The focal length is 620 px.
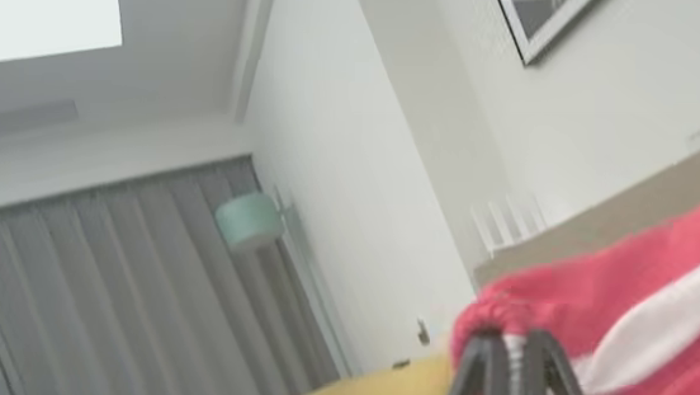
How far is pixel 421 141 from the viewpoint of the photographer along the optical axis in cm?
196.8

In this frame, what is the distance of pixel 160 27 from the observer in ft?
9.839

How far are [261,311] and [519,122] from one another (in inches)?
84.92

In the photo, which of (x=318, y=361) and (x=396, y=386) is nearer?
(x=396, y=386)

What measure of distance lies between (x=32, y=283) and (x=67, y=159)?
647mm

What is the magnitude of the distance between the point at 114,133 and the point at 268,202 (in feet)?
3.225

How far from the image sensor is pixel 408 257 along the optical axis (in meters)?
2.228

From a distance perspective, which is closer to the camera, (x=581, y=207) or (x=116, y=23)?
(x=581, y=207)

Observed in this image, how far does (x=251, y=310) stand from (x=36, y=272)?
1.004m

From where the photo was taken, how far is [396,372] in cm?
198.4

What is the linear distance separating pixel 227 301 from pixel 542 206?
216.2 cm

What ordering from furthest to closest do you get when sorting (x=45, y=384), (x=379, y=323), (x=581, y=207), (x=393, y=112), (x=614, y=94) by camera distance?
(x=45, y=384) → (x=379, y=323) → (x=393, y=112) → (x=581, y=207) → (x=614, y=94)

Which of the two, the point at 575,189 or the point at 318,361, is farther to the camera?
the point at 318,361

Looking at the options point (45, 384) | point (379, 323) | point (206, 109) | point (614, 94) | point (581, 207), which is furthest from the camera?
point (206, 109)

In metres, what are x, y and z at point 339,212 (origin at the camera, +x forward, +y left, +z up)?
(2.751, 0.039, -0.068)

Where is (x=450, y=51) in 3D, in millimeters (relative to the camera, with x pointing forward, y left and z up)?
(2098, -330, 473)

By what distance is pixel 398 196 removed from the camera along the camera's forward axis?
2.170 meters

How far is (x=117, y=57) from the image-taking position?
3.135 metres

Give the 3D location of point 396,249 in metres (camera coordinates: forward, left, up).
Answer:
(2.316, -0.167, -0.189)

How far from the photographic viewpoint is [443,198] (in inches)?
75.78

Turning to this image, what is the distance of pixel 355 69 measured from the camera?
220.1 centimetres

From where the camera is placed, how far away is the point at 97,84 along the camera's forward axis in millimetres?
3285

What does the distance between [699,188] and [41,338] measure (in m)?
3.150
